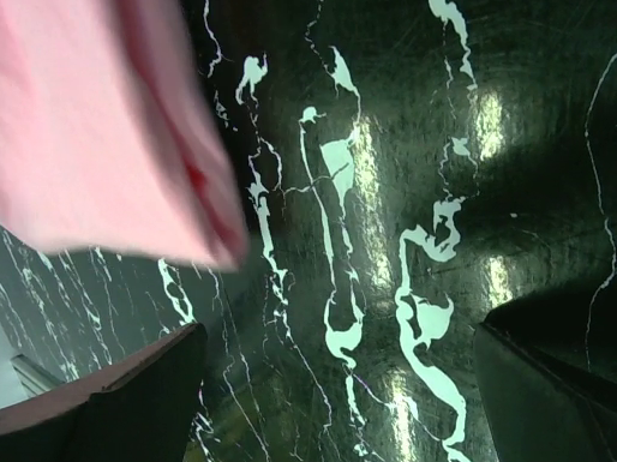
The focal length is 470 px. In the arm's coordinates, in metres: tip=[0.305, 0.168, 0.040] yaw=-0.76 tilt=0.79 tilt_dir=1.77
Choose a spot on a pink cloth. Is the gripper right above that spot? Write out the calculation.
Pink cloth: at (89, 145)
Where the gripper would land: (391, 298)
Offset right in the image ≈ -0.127 m
Offset up in the image ≈ 0.046 m
Image right, in the arm's axes = (cos(yaw), sin(yaw)) = (cos(-0.76), sin(-0.76)) = (0.725, -0.689)
Image up, in the arm's axes = (-sin(yaw), cos(yaw)) = (0.689, 0.725)
Move = offset right × image right + offset up × image up = -0.127 × (0.725, -0.689) + 0.046 × (0.689, 0.725) = (-0.060, 0.121) m
New position = tip + move = (0.305, 0.168) + (-0.060, 0.121) = (0.245, 0.289) m
Length of the move = √((-0.060)² + 0.121²) = 0.135 m
Lined up (within 0.02 m)? 0.135 ≥ 0.02, so no
